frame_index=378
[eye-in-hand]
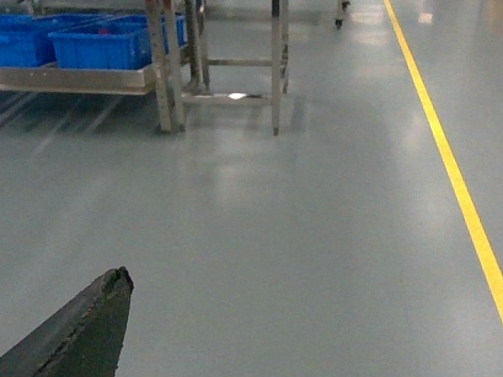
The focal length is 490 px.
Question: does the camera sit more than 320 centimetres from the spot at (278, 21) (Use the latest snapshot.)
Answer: no

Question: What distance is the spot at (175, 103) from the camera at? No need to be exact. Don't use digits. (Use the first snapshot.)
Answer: two hundred forty-two centimetres

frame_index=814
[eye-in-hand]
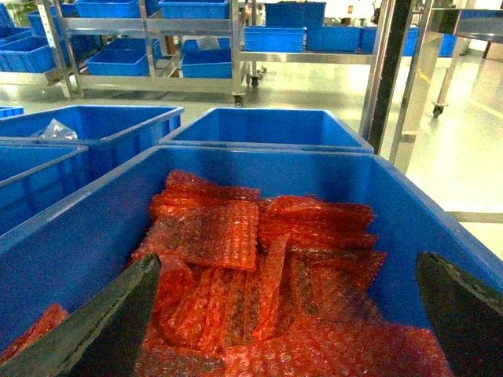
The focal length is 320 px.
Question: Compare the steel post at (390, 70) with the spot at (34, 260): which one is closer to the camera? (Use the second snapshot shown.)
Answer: the spot at (34, 260)

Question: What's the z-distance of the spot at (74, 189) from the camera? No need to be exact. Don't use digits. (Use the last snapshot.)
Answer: forty-seven centimetres

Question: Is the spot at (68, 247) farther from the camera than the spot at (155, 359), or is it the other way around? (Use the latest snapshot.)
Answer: the spot at (68, 247)

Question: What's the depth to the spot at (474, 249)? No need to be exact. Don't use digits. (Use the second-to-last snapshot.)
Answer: one hundred sixty-four centimetres

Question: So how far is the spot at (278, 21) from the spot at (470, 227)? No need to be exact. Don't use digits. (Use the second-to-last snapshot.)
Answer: one hundred fifteen centimetres

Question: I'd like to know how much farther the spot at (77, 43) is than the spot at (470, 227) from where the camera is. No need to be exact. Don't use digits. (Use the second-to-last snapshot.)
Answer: forty centimetres

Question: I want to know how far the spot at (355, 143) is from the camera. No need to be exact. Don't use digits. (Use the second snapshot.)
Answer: fifty-eight centimetres

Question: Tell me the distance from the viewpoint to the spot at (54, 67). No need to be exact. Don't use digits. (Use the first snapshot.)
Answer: two hundred twenty-eight centimetres

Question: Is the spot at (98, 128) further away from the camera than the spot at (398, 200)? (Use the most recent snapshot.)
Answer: yes

